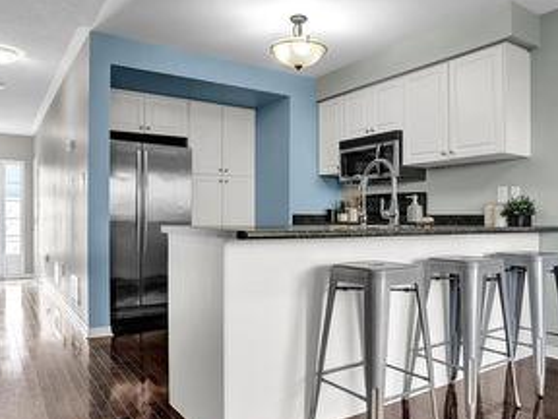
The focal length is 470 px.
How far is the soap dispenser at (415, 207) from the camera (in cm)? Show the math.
Endpoints: (415, 194), (415, 223)
Actual size ≈ 27.5 cm
Size in the image = 223 - 194 = 29 px
Distance from the camera = focal length * actual size / size in the image = 470 * 27.5 / 29 = 445.7 cm
